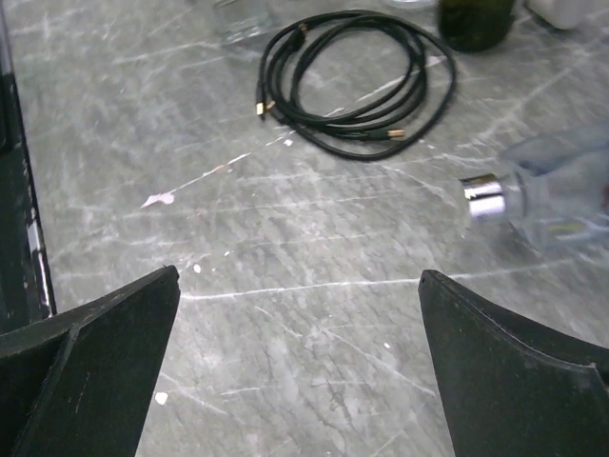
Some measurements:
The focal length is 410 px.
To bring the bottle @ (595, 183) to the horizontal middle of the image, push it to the left.
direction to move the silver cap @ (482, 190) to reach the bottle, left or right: right
